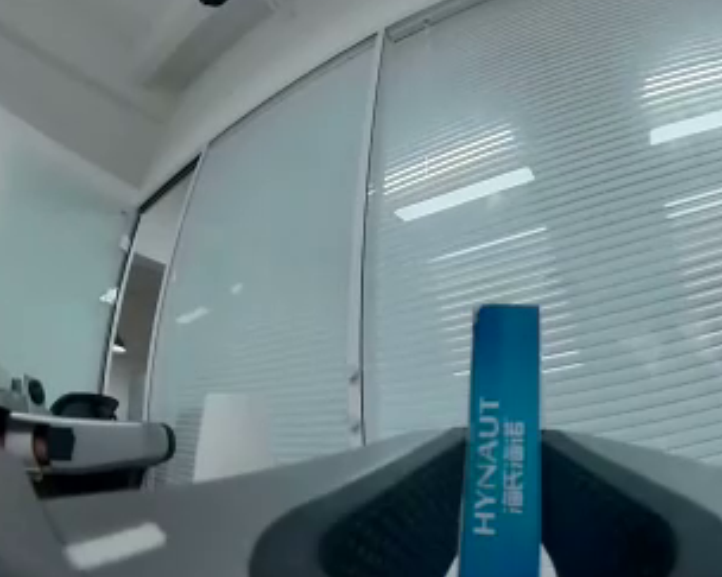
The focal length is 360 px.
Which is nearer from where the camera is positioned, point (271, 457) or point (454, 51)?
point (271, 457)

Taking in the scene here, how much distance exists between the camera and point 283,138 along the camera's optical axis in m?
1.31

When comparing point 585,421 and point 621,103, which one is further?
point 621,103

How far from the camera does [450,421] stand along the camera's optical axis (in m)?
0.61

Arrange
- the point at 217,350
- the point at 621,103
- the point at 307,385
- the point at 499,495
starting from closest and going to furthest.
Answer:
the point at 499,495
the point at 621,103
the point at 307,385
the point at 217,350

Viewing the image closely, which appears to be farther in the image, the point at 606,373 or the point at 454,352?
the point at 454,352

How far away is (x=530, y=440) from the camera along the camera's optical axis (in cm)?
9.1

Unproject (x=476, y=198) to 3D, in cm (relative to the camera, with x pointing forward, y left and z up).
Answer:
(70.9, -23.3, 19.1)

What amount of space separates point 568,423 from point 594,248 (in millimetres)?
304

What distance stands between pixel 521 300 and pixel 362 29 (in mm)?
1299

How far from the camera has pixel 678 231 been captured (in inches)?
16.42

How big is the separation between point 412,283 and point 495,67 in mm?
617

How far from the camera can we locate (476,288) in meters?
0.65

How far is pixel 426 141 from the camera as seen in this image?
0.86m

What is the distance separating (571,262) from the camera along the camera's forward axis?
0.54 m

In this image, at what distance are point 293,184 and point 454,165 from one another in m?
0.57

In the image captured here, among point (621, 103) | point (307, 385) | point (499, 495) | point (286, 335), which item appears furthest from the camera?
point (286, 335)

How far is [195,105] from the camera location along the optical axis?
2.33 metres

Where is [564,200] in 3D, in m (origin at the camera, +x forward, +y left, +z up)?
(0.575, -0.368, 0.165)

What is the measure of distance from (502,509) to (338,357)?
2.416 ft

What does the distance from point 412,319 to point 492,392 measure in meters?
0.64

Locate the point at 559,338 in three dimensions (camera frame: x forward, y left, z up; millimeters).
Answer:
(522, -317, -89)

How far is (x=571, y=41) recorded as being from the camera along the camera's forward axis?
0.66 m
